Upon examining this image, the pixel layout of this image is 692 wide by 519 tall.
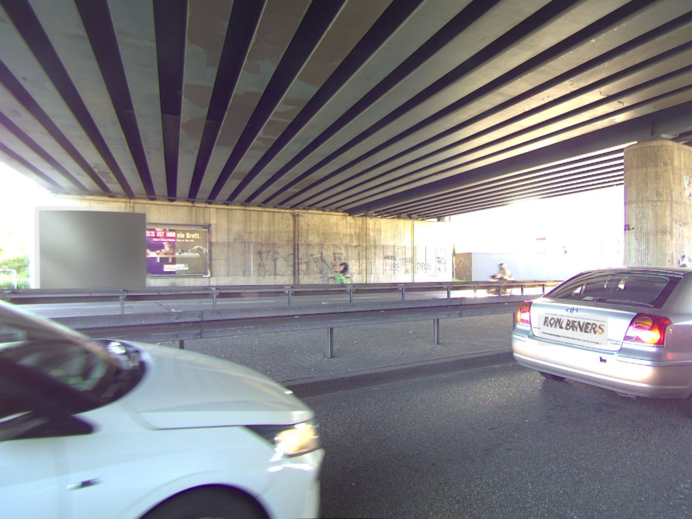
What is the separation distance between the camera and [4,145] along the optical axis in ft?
51.3

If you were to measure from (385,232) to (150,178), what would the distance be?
1665 cm

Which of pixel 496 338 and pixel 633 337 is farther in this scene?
pixel 496 338

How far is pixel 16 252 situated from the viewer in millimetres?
40496

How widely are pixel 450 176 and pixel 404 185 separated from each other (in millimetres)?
2530

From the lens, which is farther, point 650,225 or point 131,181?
point 131,181

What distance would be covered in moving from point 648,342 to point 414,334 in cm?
393

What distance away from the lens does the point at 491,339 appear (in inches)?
281

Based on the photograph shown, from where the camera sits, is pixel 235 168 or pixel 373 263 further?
pixel 373 263

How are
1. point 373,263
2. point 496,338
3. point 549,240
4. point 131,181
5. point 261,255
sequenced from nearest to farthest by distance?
point 496,338, point 131,181, point 261,255, point 373,263, point 549,240

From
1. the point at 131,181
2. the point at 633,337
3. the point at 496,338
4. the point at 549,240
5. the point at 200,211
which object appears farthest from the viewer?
the point at 549,240

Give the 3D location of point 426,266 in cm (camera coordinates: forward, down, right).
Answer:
(3327, 53, 628)

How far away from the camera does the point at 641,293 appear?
4.14 m

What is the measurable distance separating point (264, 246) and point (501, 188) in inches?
559

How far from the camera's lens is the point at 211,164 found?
16.8 m

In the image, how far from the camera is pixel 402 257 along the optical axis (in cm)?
3205

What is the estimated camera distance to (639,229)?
12289 mm

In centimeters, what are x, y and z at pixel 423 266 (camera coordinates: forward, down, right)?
(3308, 52, 604)

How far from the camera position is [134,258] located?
74.8ft

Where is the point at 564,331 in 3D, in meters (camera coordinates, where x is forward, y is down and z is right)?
(4.42, 0.72, 2.27)

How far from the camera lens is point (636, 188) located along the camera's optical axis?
12.4 metres

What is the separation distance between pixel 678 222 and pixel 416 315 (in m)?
10.8

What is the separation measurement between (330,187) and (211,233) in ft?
25.9
